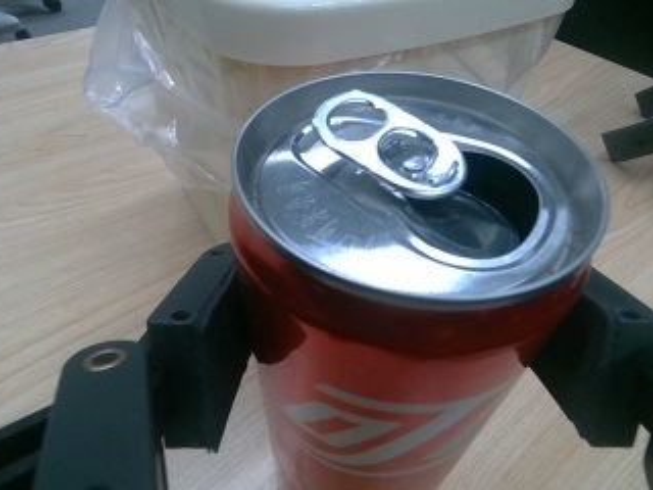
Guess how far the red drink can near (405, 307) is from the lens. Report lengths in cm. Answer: approximately 5.8 centimetres
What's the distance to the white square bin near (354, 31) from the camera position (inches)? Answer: approximately 4.8 inches
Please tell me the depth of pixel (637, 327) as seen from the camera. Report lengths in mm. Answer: approximately 68 millimetres
